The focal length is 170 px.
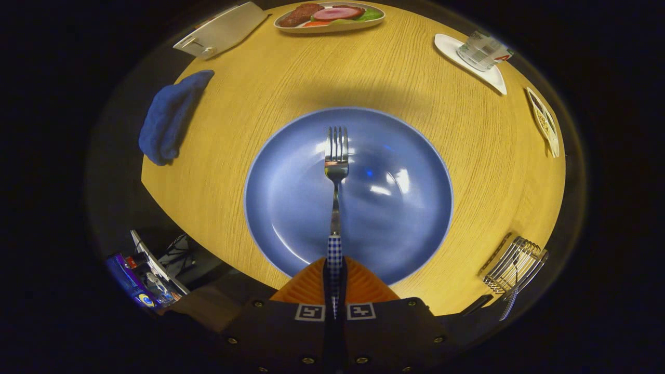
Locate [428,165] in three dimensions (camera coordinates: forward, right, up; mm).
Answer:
(142, 87, 31)

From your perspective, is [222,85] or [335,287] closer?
[335,287]

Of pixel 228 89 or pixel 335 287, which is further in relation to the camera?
pixel 228 89

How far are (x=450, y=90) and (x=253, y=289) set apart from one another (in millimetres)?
540

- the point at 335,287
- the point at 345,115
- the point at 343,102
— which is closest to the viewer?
the point at 335,287

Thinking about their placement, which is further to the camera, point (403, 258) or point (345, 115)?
point (403, 258)

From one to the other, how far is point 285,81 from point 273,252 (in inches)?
9.09

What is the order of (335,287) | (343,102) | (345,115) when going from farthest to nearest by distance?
(343,102), (345,115), (335,287)

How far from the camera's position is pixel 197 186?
20.0 centimetres

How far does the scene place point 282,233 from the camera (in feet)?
0.578

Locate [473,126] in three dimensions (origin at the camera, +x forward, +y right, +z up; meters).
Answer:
(0.142, 0.168, 0.095)

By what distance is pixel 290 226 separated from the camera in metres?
0.176

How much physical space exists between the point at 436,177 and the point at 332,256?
0.124 m

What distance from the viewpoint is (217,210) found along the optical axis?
0.654 ft

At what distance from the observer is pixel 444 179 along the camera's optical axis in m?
0.134

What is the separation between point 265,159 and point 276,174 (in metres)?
0.023

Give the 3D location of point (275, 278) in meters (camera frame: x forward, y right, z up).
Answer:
(0.207, -0.089, -0.140)

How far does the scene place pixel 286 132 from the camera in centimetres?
13.9

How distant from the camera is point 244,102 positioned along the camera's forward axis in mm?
170

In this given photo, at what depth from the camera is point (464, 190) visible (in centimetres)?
15.8

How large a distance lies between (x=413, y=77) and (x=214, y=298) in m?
0.529

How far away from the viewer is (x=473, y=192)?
6.17 inches

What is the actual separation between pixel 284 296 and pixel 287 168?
0.131 m
